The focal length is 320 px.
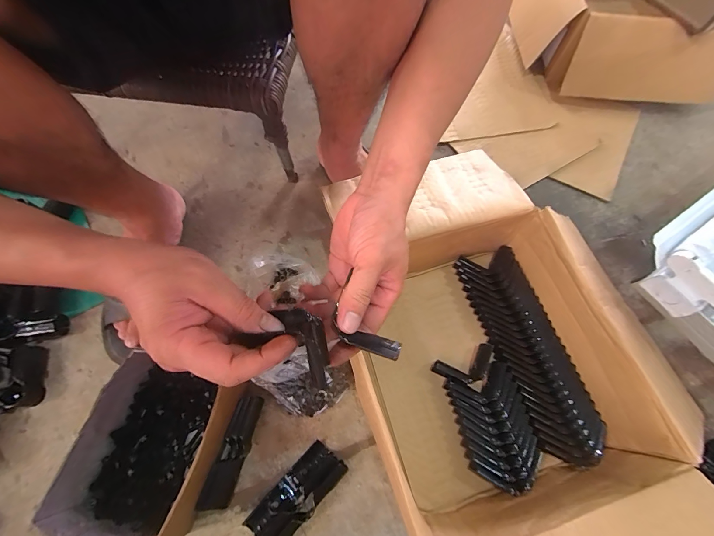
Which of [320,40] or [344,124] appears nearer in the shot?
[320,40]

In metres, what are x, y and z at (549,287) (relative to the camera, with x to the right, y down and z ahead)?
(0.273, 0.028, 0.452)

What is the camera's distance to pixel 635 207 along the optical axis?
0.576 m

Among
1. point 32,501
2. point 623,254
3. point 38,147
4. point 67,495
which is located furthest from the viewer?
point 623,254

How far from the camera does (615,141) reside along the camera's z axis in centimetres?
61.9

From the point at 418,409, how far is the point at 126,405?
1.314ft

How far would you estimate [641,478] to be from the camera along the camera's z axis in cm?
33.9

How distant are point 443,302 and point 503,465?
226 millimetres

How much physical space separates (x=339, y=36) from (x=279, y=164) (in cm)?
38.0

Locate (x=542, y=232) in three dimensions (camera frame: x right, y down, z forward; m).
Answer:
(0.247, -0.048, 0.426)

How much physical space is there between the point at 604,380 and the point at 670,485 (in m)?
0.114

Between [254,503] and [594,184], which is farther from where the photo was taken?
[594,184]

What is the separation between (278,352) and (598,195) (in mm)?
631

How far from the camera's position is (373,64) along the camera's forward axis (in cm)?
29.8

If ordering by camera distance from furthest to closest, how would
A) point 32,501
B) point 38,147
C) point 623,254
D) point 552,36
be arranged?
point 552,36 → point 623,254 → point 32,501 → point 38,147

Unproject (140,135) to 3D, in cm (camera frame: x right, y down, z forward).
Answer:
(-44.2, -27.0, 65.1)

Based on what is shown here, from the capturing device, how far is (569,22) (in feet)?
1.988

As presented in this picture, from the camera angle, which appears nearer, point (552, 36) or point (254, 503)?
point (254, 503)

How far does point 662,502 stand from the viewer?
30.6 cm

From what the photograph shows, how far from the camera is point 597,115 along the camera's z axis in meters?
0.653

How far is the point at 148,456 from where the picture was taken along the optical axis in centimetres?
42.0

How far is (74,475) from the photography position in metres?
0.376

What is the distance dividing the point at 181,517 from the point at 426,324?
0.386 metres
